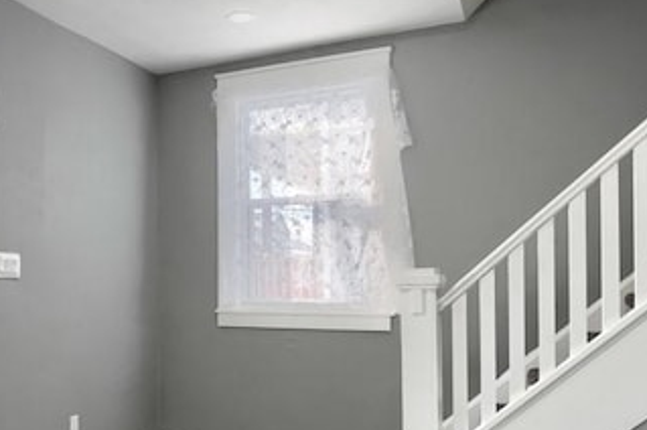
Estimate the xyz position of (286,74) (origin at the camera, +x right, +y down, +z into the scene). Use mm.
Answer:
(-252, -869, 3966)

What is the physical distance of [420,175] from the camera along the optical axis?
12.5ft

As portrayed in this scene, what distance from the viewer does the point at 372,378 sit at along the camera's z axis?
3.72 metres

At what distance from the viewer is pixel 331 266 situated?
12.5 feet

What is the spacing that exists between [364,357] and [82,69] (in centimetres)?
237

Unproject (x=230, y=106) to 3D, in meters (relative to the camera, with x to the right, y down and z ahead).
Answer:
(-0.63, -0.70, 4.07)

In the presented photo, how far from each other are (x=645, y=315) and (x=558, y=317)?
1.15 meters

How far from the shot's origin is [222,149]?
406cm

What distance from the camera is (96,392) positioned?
341cm

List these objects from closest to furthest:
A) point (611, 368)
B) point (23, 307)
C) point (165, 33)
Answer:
point (611, 368)
point (23, 307)
point (165, 33)

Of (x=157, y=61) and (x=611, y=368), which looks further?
(x=157, y=61)

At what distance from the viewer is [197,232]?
4.10 m

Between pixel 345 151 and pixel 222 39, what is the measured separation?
0.99 m

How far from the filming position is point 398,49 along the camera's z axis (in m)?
3.87

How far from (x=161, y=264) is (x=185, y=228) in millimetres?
320

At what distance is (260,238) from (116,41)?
1485 millimetres

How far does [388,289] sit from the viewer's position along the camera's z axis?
372 cm

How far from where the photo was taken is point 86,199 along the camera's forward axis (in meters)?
3.43

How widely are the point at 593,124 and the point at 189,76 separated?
2.41 meters

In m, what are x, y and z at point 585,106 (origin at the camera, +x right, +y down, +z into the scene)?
(1.30, -0.54, 3.59)

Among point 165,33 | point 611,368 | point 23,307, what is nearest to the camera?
point 611,368

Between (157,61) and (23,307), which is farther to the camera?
(157,61)

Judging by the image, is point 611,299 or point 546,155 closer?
point 611,299
